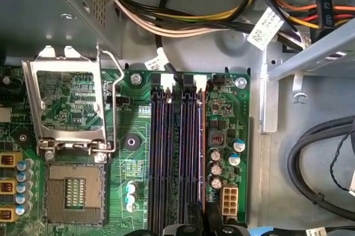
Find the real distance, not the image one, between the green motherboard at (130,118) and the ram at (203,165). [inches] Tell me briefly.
distance from the green motherboard at (130,118) to the ram at (203,165) is roughly 2.3in
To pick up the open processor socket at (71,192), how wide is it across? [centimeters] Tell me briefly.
The physical width of the open processor socket at (71,192) comes out to 4.0cm.
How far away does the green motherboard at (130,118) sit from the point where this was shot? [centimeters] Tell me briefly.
Measured from the camera, the green motherboard at (130,118) is 18.5cm away.
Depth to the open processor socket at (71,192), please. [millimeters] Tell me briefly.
From the viewpoint of this photo, the open processor socket at (71,192) is 184mm away.
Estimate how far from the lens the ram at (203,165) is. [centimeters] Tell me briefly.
The depth of the ram at (203,165) is 17.6cm.
